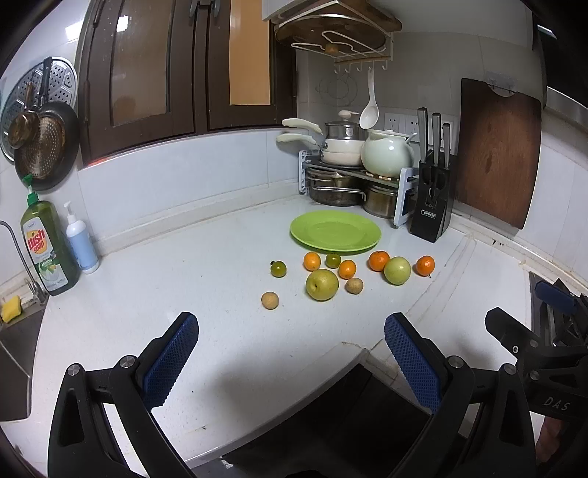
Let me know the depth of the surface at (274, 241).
0.520m

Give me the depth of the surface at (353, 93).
0.630m

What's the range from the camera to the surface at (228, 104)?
0.597m

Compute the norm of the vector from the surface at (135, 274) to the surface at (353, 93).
0.845m

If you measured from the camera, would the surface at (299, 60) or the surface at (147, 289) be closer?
the surface at (147, 289)

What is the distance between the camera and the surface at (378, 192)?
0.611m

